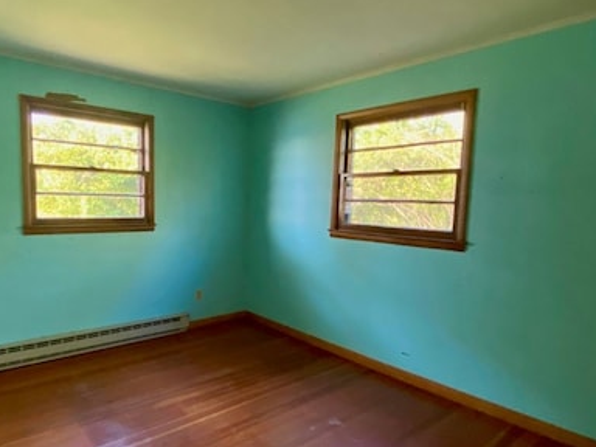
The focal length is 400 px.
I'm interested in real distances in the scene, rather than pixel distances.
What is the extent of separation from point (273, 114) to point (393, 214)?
5.46ft

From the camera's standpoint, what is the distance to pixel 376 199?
134 inches

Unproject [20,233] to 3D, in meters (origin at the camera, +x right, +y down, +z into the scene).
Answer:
(-2.17, 0.08, 2.76)

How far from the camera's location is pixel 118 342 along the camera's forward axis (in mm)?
3343

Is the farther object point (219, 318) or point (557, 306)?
point (219, 318)

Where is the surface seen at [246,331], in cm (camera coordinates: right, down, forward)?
(-58, 115, 410)

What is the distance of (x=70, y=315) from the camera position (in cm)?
307

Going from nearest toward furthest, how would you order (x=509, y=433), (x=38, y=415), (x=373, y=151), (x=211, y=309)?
(x=38, y=415)
(x=509, y=433)
(x=373, y=151)
(x=211, y=309)

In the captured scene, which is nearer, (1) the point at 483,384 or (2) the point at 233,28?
(2) the point at 233,28

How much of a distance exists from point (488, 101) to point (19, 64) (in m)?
3.30

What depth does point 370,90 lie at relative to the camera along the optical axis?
339cm

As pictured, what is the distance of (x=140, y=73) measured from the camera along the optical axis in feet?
10.4

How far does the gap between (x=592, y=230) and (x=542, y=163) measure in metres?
0.45

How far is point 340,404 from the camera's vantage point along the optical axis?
2740 mm

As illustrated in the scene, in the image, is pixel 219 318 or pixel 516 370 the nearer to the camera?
pixel 516 370

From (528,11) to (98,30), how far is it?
242 centimetres

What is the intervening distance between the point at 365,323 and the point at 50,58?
325cm

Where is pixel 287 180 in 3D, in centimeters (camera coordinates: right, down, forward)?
(-15, -41, 402)

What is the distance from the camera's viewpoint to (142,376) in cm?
284

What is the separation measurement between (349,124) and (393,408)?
226 centimetres

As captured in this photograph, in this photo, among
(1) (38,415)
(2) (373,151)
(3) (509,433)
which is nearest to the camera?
(1) (38,415)

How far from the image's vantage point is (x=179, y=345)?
3.53 meters

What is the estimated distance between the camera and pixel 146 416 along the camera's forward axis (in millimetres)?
2317
